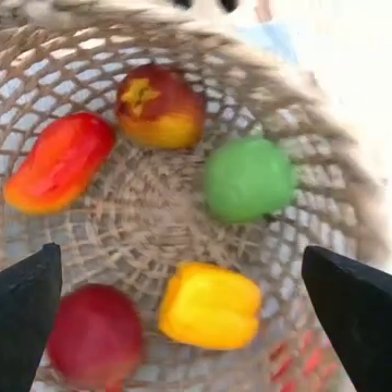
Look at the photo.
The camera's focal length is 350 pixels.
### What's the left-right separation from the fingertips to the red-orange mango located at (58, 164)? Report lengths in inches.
Left 3.5 in.

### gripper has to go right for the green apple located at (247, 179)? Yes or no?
Yes.

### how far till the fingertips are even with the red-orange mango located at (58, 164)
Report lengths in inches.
7.4 in.

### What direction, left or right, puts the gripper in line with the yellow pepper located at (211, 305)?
Right.

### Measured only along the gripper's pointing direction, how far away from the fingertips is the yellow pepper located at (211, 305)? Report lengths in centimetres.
13.4 cm.

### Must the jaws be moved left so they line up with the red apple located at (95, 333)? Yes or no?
Yes.

